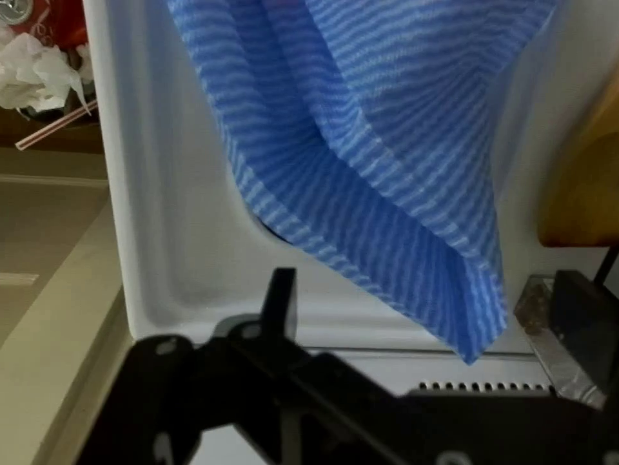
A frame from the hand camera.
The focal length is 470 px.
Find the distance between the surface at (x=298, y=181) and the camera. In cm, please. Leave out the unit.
20.1

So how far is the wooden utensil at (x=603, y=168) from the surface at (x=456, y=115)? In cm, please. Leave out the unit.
13.2

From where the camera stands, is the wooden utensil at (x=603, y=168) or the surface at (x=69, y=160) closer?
wooden utensil at (x=603, y=168)

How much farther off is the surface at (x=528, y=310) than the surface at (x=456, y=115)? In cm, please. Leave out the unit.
12.9

